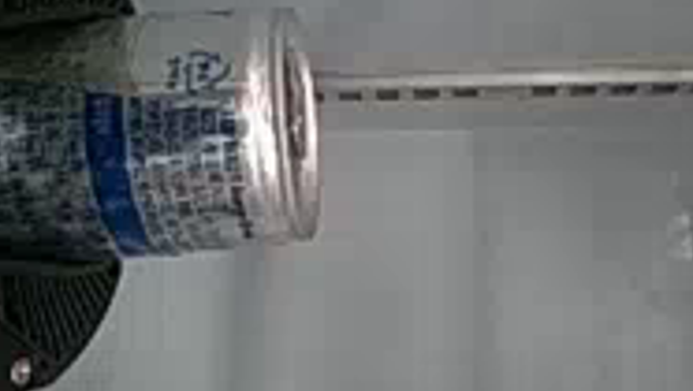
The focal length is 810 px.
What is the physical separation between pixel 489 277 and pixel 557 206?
3.8 cm

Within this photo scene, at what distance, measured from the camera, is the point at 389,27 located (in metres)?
0.254

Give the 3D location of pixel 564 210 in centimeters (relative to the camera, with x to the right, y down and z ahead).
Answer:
(8.5, 0.6, 31.2)

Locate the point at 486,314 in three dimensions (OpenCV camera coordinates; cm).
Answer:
(5.3, 4.5, 30.8)

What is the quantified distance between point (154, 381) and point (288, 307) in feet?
0.191

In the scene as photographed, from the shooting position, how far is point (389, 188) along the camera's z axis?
324mm

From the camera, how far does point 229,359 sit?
1.042 feet

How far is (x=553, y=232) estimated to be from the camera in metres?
0.311

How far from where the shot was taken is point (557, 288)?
12.05 inches

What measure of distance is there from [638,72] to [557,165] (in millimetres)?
55

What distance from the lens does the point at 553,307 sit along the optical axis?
1.001 feet

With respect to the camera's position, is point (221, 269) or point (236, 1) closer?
point (236, 1)

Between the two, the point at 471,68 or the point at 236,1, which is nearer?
the point at 236,1

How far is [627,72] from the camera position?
274 mm

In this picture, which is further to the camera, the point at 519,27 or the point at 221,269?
the point at 221,269

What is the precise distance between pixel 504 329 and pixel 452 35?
11.6cm

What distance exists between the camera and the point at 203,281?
32.5 cm
